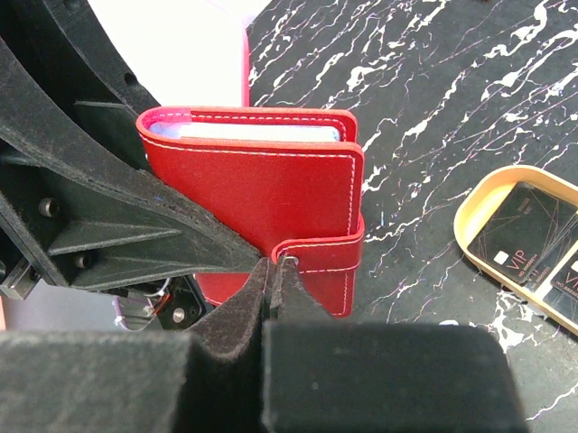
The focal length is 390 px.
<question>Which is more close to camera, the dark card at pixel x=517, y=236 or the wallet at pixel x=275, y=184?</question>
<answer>The wallet.</answer>
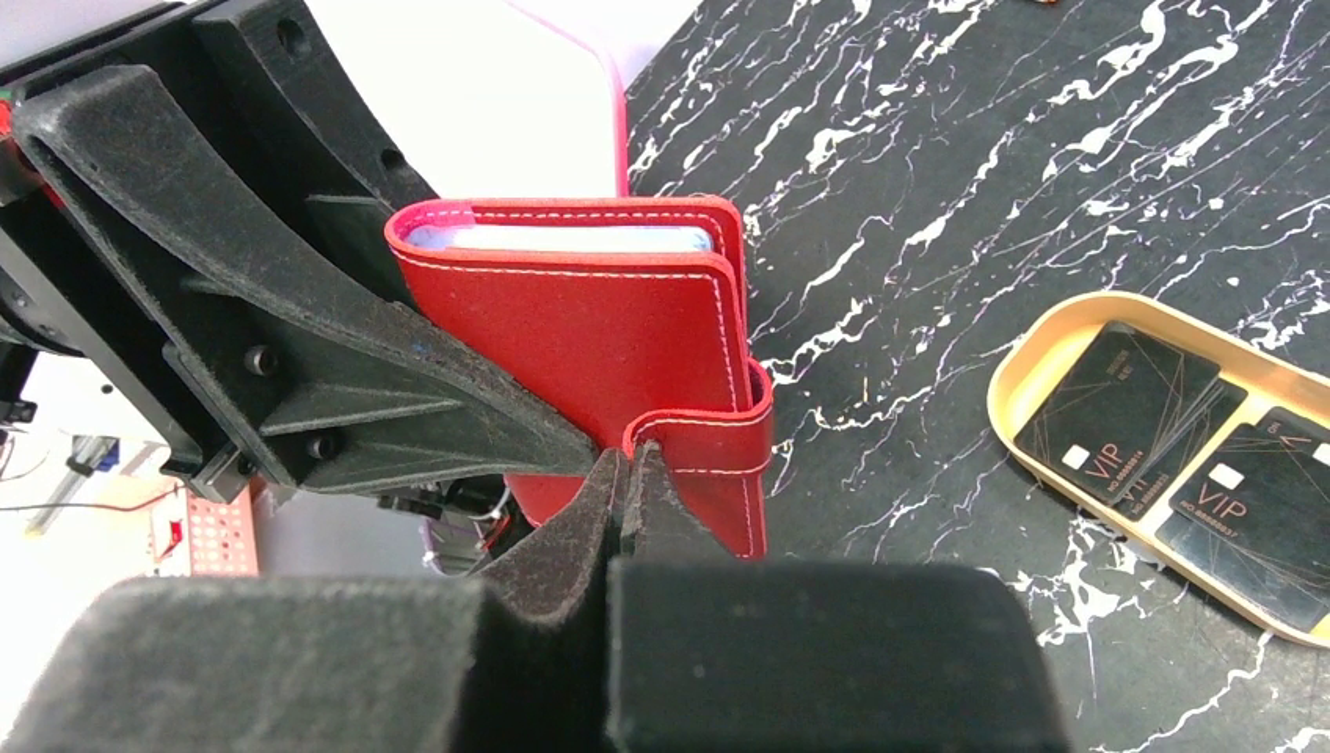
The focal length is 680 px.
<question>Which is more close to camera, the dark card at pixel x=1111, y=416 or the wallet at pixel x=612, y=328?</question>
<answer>The wallet.</answer>
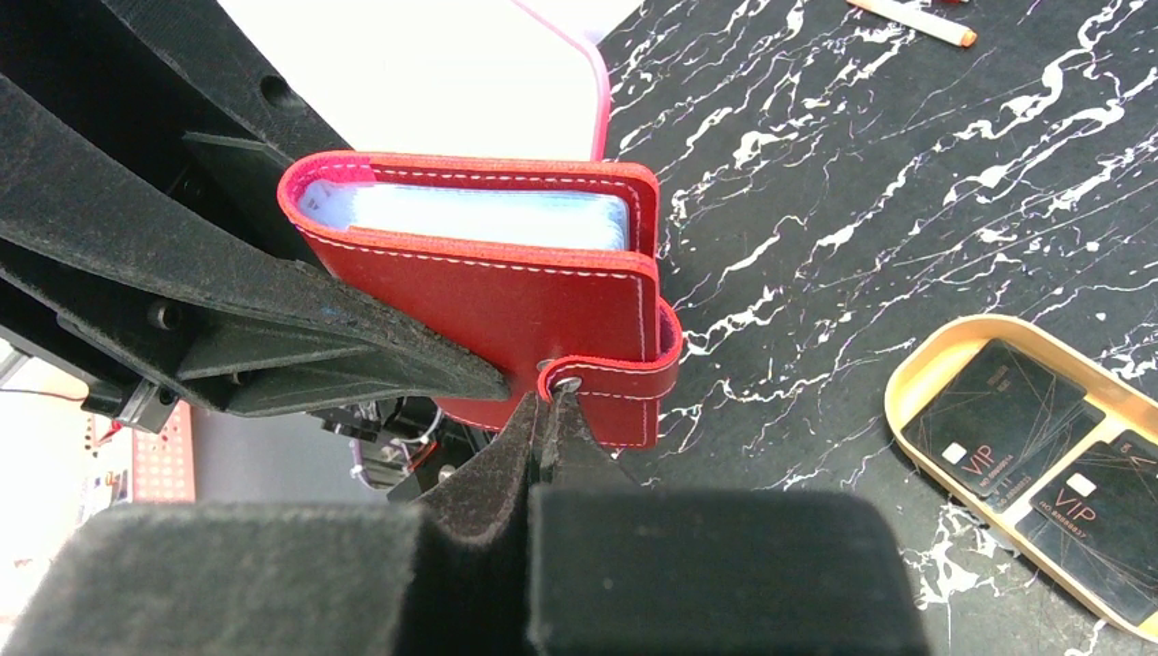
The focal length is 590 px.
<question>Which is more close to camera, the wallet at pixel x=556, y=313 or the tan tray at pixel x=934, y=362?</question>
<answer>The wallet.</answer>
